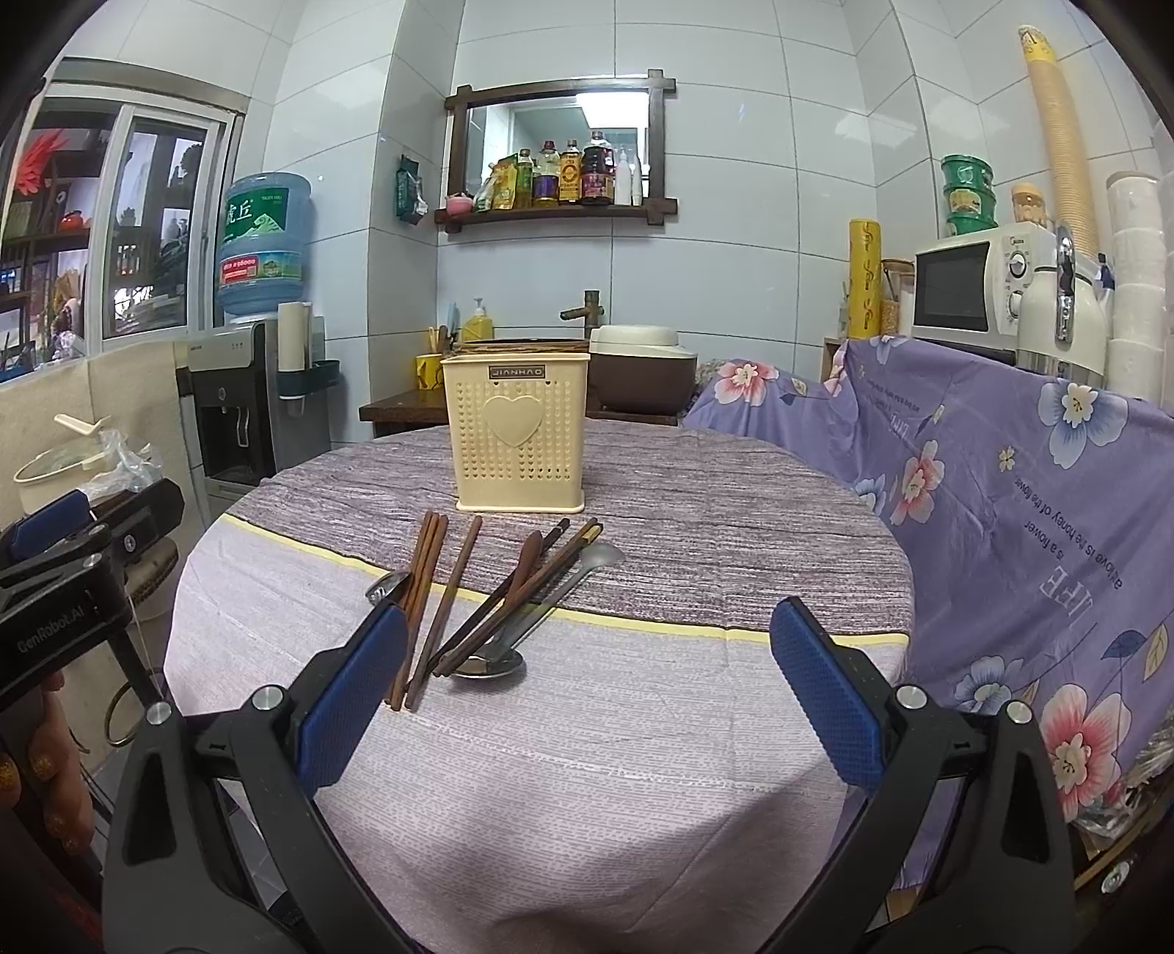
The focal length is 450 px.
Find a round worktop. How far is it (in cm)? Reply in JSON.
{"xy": [588, 771], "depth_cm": 17.5}
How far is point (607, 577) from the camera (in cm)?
34.5
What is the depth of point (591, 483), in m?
0.538
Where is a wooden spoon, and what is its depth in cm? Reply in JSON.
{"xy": [527, 562], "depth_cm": 33.2}
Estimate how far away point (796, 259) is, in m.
1.201
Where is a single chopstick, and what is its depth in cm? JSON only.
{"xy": [449, 599], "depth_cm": 29.8}
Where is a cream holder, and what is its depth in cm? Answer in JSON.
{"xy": [518, 434], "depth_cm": 43.0}
